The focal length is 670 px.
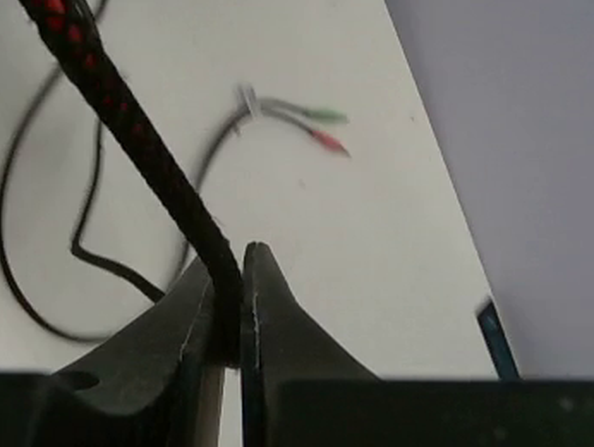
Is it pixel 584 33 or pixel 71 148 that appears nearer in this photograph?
pixel 71 148

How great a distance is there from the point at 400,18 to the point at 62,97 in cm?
34.2

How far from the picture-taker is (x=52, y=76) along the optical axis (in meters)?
0.41

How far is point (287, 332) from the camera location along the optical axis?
9.4cm

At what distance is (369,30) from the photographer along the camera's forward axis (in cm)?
61.1

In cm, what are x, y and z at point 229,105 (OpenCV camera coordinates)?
(-5.2, -8.9, 50.5)

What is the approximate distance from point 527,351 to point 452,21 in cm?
35.8

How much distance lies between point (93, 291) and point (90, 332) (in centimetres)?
2.6

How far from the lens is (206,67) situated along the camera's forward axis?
49.1 centimetres

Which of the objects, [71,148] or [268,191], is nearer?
[71,148]

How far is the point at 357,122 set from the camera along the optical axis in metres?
0.60

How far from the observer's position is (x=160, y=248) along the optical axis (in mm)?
463

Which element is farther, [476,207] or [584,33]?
[476,207]

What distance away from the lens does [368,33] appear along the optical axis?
610 mm

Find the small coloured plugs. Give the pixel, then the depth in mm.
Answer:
(308, 124), 557 mm

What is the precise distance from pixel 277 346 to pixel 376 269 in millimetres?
526

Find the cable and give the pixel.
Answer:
(42, 0)

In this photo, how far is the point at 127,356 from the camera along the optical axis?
84 millimetres

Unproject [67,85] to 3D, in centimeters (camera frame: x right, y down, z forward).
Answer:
(-14.7, -8.9, 42.0)
